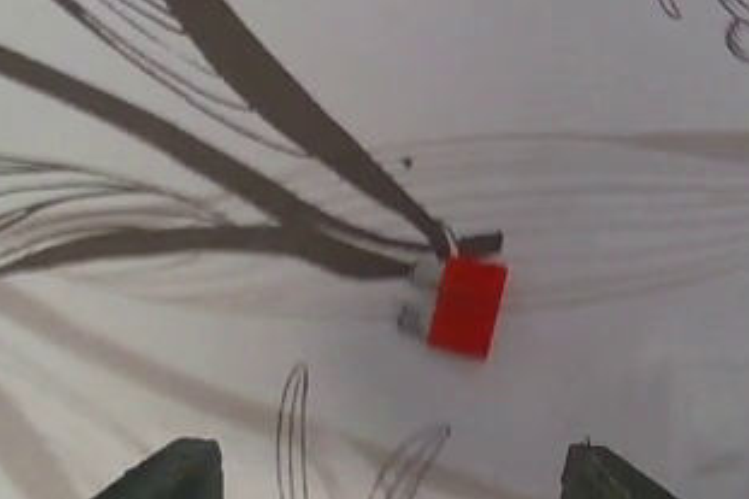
If I'm looking through this camera, how far away is the red fuse?
Options: 12 cm | 19 cm | 5 cm | 8 cm
=> 19 cm
